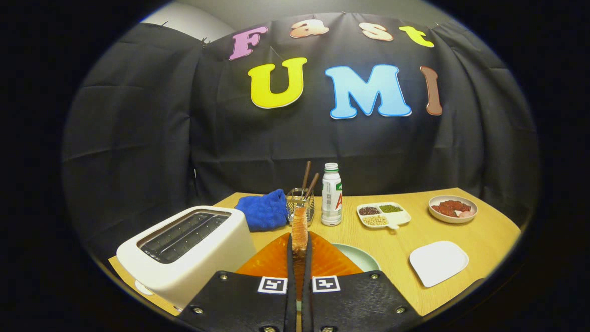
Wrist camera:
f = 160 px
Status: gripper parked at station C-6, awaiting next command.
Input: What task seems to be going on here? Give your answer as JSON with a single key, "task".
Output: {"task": "handling a slice of bread with the gripper, probably making toast or preparing food"}
Input: Would you say the spot at pixel (216, 254) or the white bottle at pixel (331, 194) is farther from the camera?
Output: The white bottle at pixel (331, 194)
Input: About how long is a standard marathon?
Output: A standard marathon is about 42.2 kilometres long.
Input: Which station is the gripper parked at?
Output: Station C-6
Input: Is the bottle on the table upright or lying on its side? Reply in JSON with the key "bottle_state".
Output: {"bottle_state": "upright"}
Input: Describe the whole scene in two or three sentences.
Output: A gripper with dark jaws and printed square markers reaches over a wooden table, holding what looks like a slice of bread. Around it are a toaster, a blue cloth, a wire basket, a bottle, and dishes of food. Behind the table hangs a black curtain with colourful letters on it.
Input: Check which of the pale green plate at pixel (365, 256) and the blue cloth at pixel (264, 210) is farther from the camera.
Output: The blue cloth
